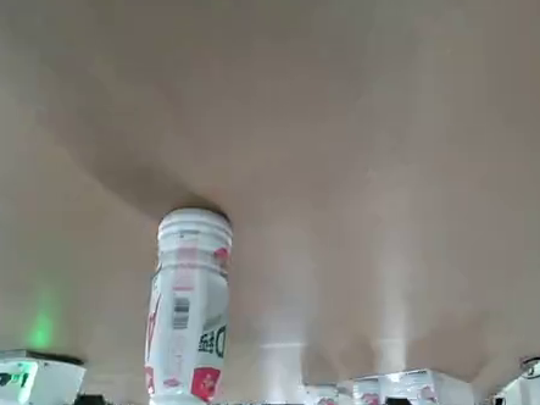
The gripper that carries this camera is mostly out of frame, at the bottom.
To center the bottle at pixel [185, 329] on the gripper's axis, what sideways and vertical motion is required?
left 2.4 inches, down 1.5 inches
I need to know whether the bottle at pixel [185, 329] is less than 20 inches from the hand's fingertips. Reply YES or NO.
YES
